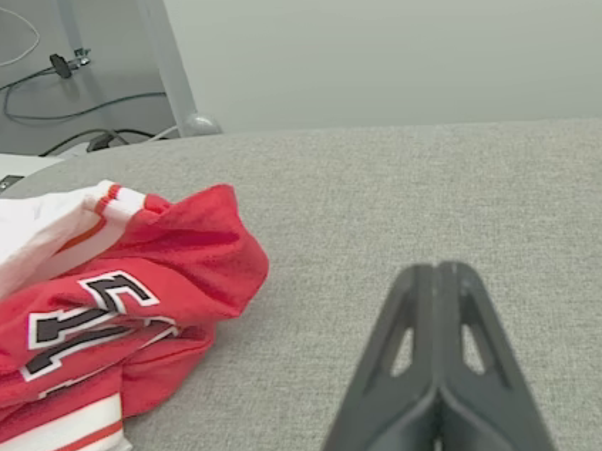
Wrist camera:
How far does the spot at (10, 138) lie from the point of view of this shot, in centimeters? Round it. -> 141 cm
camera to the spot at (263, 236) distance pls
Give it in centimeters. Round it. -> 38 cm
which one is more distant the spot at (111, 187) or the spot at (555, 161) -> the spot at (555, 161)
what is distance of the spot at (101, 443) to the camera
Give it in centimeters. Round it. -> 26 cm
What depth would a depth sensor at the camera report for the spot at (476, 201), in centimeters? Round it. -> 37 cm
What is the Euclidean distance between the spot at (555, 161) and the spot at (111, 187), in centimeters? Round it. -> 25 cm
